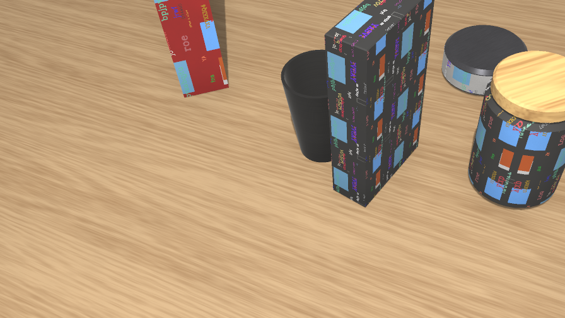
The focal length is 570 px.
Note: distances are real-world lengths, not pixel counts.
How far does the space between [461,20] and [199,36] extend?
325mm

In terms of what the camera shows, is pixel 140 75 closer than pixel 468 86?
No

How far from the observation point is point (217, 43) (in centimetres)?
60.6

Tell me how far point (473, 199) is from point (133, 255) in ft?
1.029

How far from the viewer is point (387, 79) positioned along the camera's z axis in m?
0.435

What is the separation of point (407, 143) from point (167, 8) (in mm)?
270

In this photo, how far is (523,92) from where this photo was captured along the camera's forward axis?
1.407 ft

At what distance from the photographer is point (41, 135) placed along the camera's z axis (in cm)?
63.3

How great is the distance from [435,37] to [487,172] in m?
0.244

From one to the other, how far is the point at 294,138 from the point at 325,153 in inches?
2.00

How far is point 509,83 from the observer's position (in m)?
0.437

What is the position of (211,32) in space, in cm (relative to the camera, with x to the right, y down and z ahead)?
(-7.5, -13.3, 59.5)

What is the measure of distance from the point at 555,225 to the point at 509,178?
64 mm

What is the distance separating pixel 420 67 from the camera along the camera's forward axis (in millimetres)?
479

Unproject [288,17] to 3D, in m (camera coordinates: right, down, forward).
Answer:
(0.008, -0.183, 0.734)

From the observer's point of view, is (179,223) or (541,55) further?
(179,223)

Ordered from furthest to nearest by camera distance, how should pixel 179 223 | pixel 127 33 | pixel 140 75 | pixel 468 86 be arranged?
1. pixel 127 33
2. pixel 140 75
3. pixel 468 86
4. pixel 179 223

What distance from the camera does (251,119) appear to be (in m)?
0.616

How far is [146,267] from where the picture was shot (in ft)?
1.654

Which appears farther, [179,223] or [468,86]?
[468,86]

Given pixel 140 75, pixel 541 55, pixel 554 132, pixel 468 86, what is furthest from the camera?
pixel 140 75

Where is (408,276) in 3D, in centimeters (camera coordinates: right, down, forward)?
(10.5, 9.8, 47.2)

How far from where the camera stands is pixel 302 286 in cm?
47.6
